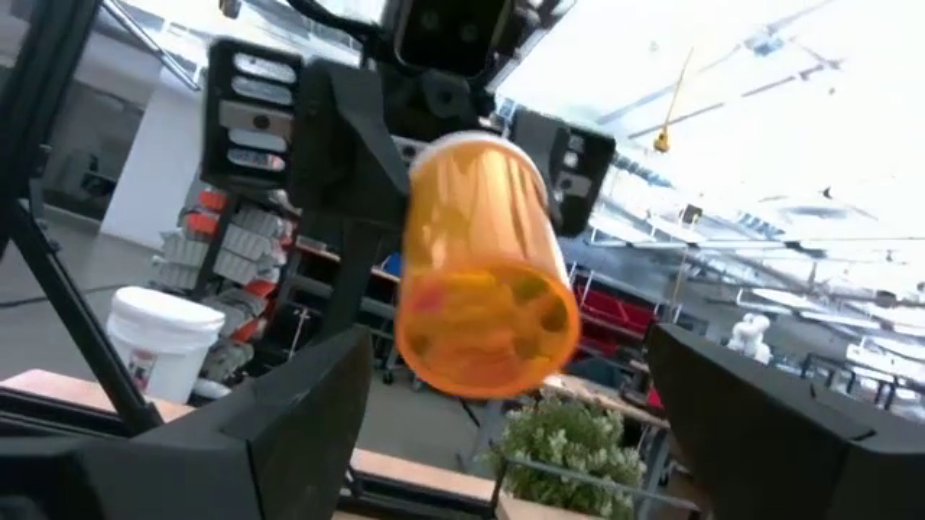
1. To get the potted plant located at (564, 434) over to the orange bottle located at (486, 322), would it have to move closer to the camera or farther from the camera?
closer
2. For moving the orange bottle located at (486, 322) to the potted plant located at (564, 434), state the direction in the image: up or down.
down
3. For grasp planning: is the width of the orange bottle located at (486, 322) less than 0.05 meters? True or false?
true
